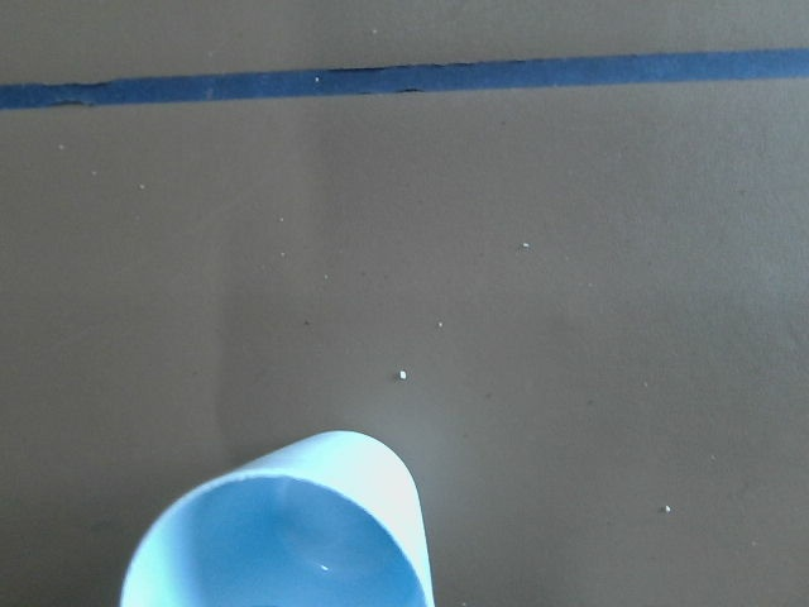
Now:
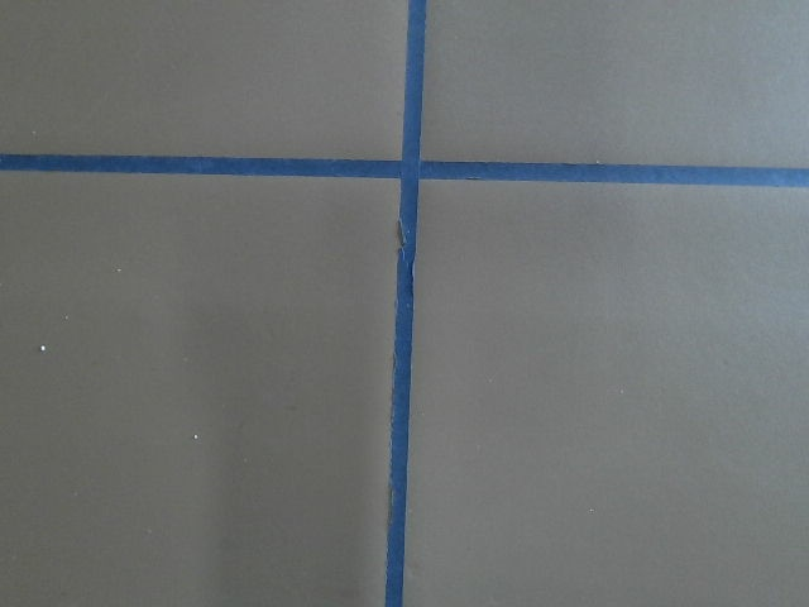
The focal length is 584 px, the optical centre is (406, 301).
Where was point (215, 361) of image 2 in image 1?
[692, 384]
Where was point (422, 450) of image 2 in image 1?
out of view
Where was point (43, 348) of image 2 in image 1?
[403, 374]
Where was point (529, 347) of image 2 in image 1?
out of view
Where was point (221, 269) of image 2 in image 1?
[700, 236]
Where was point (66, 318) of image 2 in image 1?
[437, 325]
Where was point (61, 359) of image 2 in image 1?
[431, 392]
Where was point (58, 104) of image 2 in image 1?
out of view
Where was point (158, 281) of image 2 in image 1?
[591, 259]
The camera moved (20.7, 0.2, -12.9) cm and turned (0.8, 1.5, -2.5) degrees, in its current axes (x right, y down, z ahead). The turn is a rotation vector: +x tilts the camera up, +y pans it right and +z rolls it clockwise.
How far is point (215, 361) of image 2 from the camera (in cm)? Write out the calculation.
Match in image 1: (692, 384)
Lens distortion: small
Without the rotation = (692, 384) rotated by (-0.8, -1.5, 2.5) degrees = (670, 403)
Parallax in x = 670 - 215 = 455 px
Pixels from centre = 670 - 406 = 264 px
Depth = (focal length * move right - pixels from centre * move ahead) / parallax = (584 * 20.7 - 264 * (-12.9)) / 455 = (12088.8 - (-3405.6)) / 455 = 15494.4 / 455 = 34.1 cm
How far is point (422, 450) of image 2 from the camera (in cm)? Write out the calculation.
Match in image 1: out of view, so can't triangulate
Depth by eye ~ 33.4 cm
